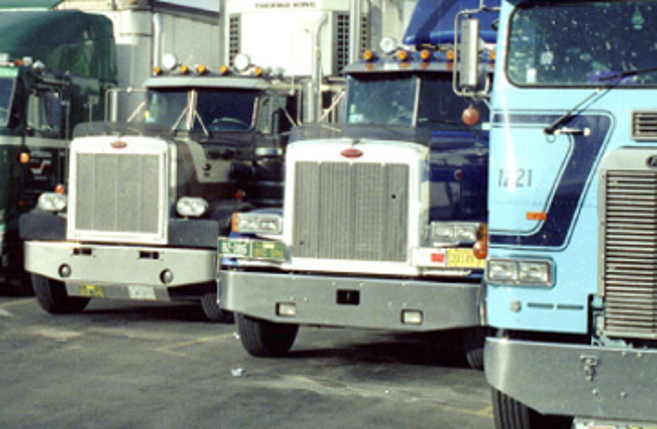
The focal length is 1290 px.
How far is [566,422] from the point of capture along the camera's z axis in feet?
26.2

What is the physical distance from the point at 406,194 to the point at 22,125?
6779mm

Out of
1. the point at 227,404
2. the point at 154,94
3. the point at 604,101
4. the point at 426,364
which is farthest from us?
the point at 154,94

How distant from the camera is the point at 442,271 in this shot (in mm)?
10180

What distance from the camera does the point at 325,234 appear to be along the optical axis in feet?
34.6

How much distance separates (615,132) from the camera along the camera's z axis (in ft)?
23.2

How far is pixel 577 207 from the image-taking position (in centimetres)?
709

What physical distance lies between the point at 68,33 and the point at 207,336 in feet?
21.4

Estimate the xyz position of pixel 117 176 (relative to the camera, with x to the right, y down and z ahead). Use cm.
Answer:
(-211, -38, 1285)

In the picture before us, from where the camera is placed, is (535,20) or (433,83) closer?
(535,20)

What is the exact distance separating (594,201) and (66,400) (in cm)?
423

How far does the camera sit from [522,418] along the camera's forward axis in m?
7.62

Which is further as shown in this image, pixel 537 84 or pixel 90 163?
pixel 90 163

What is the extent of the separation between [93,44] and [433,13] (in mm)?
5775

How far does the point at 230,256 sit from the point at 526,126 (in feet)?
13.6

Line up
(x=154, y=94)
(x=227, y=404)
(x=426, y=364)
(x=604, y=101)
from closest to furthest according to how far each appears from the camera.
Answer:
1. (x=604, y=101)
2. (x=227, y=404)
3. (x=426, y=364)
4. (x=154, y=94)

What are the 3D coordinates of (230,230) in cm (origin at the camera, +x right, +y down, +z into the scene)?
(-91, 15, 1196)

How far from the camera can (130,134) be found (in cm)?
1290

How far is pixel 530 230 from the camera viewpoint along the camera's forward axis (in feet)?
23.6

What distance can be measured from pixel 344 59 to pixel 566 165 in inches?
395

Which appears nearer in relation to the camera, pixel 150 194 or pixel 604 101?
pixel 604 101

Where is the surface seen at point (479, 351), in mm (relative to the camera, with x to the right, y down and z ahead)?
(1233, 1119, 10595)

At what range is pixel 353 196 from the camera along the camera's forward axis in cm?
1050
